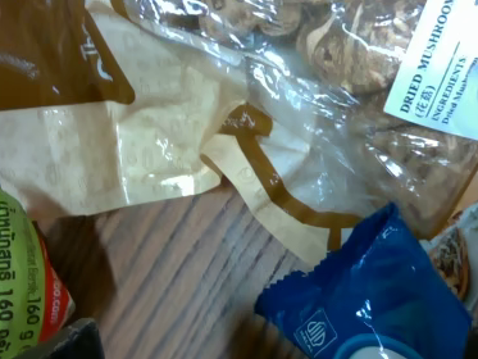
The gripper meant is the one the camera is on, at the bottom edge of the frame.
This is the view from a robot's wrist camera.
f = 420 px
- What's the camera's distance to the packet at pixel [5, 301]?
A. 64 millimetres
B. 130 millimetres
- B
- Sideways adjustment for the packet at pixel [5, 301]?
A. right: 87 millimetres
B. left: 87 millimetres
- B
